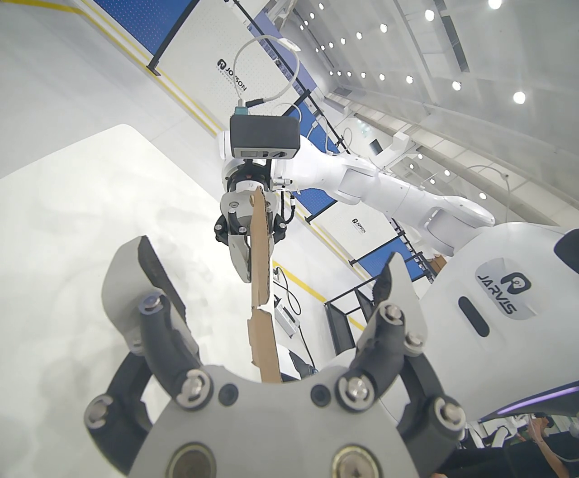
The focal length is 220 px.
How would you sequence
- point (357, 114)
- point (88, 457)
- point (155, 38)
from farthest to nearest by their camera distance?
point (357, 114)
point (155, 38)
point (88, 457)

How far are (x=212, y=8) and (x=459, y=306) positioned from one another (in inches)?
125.67

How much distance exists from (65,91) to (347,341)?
2933 mm

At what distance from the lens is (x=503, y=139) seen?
3.504 metres

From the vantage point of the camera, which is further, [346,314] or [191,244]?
[346,314]

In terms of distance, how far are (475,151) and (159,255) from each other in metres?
5.884

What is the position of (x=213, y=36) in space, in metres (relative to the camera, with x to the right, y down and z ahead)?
(-0.685, -2.224, 2.215)

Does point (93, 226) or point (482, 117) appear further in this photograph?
point (482, 117)

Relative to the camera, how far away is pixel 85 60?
1.525 metres

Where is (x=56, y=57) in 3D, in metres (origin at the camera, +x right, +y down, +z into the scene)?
(-1.519, -1.277, 1.290)

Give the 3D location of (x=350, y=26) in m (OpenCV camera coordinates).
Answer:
(1.695, -4.974, 4.675)

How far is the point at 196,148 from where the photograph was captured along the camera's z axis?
2.146 meters

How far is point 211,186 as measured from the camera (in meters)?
1.969

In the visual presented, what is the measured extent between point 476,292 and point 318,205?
3.216 meters

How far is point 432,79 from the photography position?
3996 mm

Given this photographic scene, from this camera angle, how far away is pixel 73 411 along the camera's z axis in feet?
0.689

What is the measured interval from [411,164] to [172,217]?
20.511ft

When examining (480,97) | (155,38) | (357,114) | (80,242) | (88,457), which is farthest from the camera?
(357,114)

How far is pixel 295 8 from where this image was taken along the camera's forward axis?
4.971 metres

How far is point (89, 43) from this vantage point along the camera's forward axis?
1.686 meters

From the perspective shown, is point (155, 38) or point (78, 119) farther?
point (155, 38)

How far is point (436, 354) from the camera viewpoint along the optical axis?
0.369m

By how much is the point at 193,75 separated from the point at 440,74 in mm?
4417
